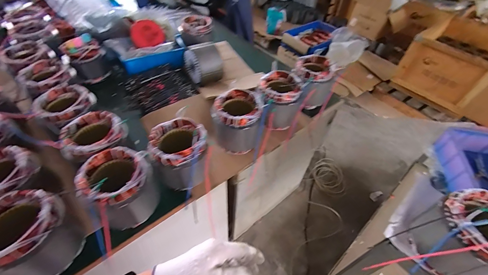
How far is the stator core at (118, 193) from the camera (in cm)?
56.5
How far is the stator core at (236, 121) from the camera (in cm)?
72.9
